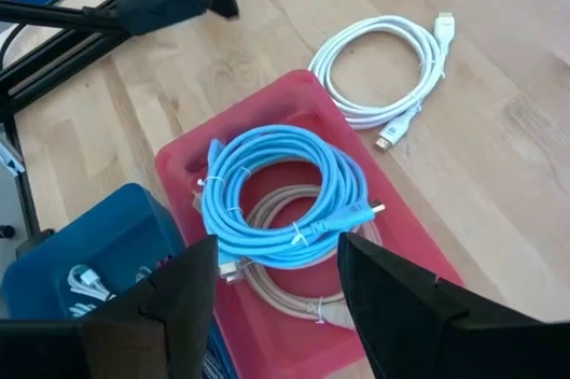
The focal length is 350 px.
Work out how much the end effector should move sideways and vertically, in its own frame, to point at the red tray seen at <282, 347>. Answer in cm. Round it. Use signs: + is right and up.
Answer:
[+3, -21]
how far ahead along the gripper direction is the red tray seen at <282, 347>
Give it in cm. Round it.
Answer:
16
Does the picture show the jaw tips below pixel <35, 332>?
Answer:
no
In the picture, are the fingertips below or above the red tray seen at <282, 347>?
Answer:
above
